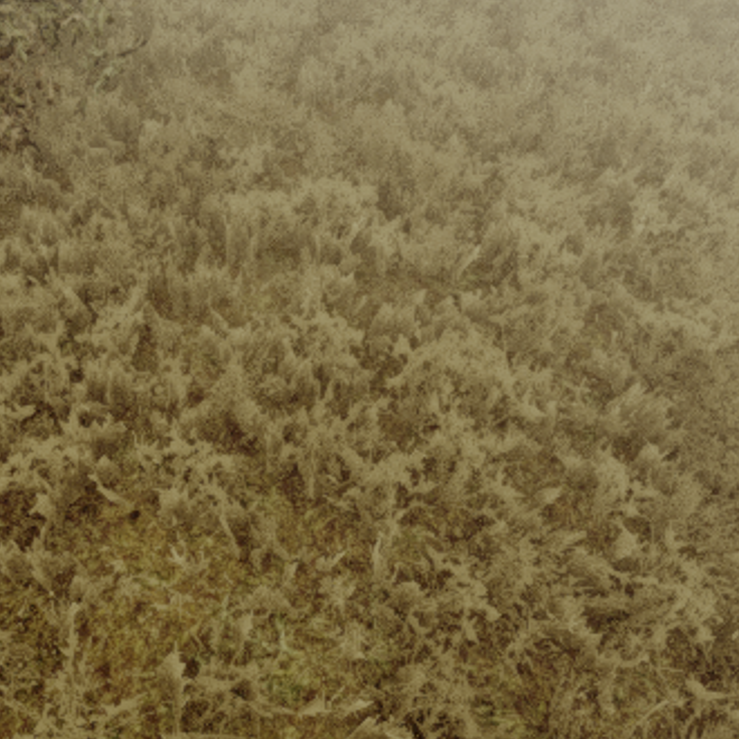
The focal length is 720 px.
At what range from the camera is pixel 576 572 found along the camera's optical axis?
13.5 feet

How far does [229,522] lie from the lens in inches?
153

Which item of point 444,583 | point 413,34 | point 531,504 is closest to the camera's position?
point 444,583

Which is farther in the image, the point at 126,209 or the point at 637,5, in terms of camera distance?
the point at 637,5

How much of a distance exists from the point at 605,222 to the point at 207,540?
13.3 ft

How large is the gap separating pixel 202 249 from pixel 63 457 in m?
1.66

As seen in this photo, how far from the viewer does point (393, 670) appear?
374 cm

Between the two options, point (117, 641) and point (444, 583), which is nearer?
point (117, 641)

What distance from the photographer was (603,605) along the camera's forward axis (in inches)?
155

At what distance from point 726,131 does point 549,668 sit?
4.64 metres

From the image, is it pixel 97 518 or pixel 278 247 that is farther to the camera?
pixel 278 247

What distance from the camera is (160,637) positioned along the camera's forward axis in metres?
3.56

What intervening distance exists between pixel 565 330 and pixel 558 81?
2999 mm

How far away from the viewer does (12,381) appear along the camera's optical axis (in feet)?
12.4

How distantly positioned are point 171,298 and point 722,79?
20.6ft

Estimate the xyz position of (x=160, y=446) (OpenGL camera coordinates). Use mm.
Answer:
(-1219, -438, -4032)

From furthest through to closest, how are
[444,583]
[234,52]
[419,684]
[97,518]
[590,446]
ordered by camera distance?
[234,52] → [590,446] → [444,583] → [97,518] → [419,684]

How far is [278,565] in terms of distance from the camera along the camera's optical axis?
153 inches

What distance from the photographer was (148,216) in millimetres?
4816

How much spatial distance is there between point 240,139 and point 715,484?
12.8 feet

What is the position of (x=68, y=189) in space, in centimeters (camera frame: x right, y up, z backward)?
(-232, 139, -513)

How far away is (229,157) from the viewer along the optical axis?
5.19m

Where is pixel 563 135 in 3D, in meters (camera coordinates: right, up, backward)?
(1.54, 1.93, -6.04)
